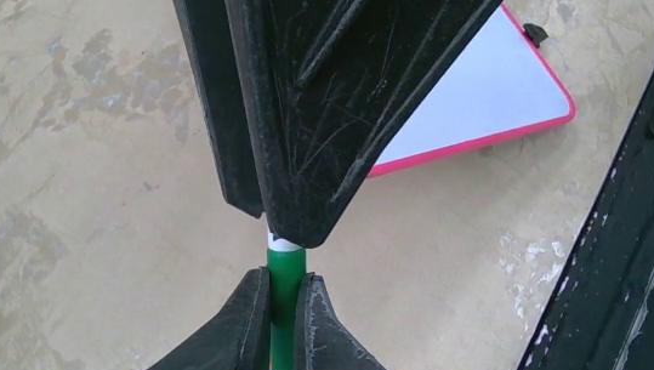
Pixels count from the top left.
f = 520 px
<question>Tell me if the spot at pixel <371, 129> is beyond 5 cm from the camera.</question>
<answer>yes</answer>
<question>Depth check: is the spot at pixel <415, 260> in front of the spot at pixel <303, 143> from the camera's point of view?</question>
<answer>no</answer>
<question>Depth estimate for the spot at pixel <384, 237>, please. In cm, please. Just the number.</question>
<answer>46.6</answer>
